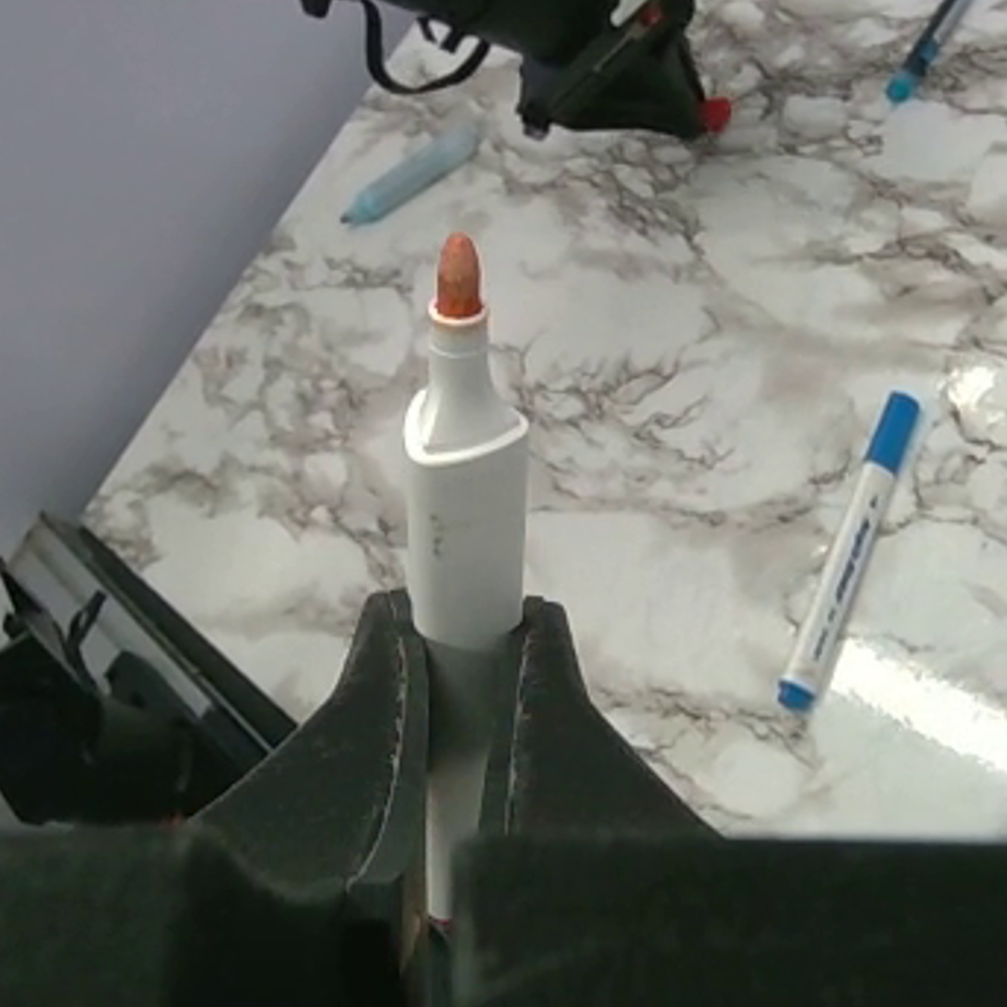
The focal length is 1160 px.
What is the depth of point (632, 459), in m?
0.500
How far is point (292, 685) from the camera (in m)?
0.562
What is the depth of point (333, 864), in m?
0.070
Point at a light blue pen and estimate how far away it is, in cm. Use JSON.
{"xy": [450, 148], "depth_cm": 69.2}
